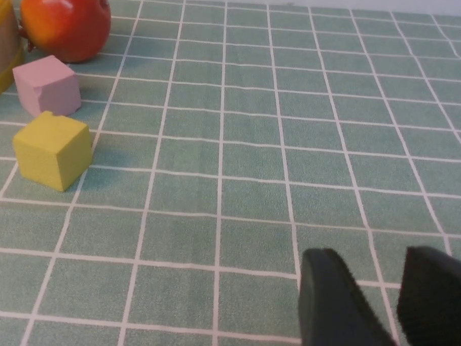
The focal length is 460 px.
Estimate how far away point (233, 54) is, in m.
0.459
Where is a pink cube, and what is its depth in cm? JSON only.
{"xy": [46, 78], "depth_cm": 34.7}
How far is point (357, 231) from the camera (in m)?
0.297
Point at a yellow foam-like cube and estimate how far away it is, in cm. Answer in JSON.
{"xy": [52, 149], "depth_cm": 28.9}
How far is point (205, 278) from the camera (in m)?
0.266
